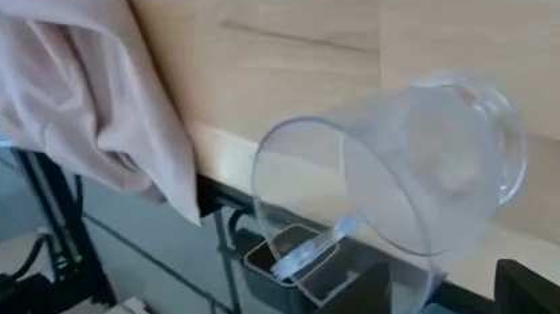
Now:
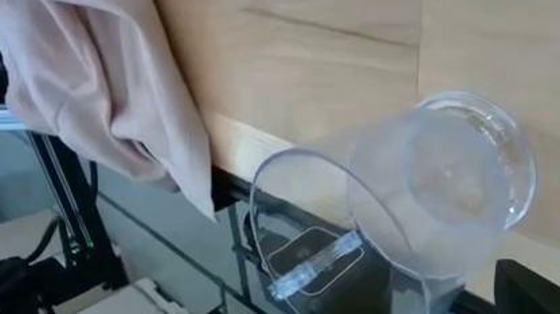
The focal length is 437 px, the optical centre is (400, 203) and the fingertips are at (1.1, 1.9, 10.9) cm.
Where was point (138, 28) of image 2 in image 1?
[122, 45]
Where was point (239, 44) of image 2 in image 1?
[218, 58]
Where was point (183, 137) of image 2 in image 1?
[167, 147]
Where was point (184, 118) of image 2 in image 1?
[168, 128]
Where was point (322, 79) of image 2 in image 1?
[296, 87]
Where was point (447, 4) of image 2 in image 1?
[404, 13]
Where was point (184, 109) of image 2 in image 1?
[167, 120]
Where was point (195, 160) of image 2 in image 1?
[180, 169]
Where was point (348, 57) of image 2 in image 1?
[318, 64]
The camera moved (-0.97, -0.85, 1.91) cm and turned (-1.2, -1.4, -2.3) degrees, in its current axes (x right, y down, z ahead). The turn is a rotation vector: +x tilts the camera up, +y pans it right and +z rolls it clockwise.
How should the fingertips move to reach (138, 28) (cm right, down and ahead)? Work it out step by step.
Match in image 1: (122, 45)
Lens distortion: small
Without the rotation = (122, 45) rotated by (1.2, 1.4, 2.3) degrees = (141, 26)
Disparity in x = 141 - 138 = 3 px, too small to triangulate
Depth ≈ 26.4 cm
Right of the camera ≈ -16.0 cm
Down from the camera ≈ -10.7 cm
Offset = (right, down, depth) - fingertips = (-16.0, -10.7, 26.4) - (1.1, 1.9, 10.9) = (-17.1, -12.6, 15.5) cm
Would the fingertips close on that exact spot? no
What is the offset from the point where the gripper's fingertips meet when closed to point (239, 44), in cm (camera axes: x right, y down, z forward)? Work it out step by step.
Match in image 1: (218, 58)
Lens distortion: small
Without the rotation = (218, 58) rotated by (1.2, 1.4, 2.3) degrees = (235, 42)
Disparity in x = 235 - 239 = -4 px, too small to triangulate
Depth ≈ 24.7 cm
Right of the camera = (x - centre x) * depth / focal length = (239 - 400) * 24.7 / 437 = -9.1 cm
Down from the camera = (y - centre y) * depth / focal length = (44 - 203) * 24.7 / 437 = -9.0 cm
Offset = (right, down, depth) - fingertips = (-9.1, -9.0, 24.7) - (1.1, 1.9, 10.9) = (-10.2, -10.9, 13.8) cm
Would the fingertips close on that exact spot? no
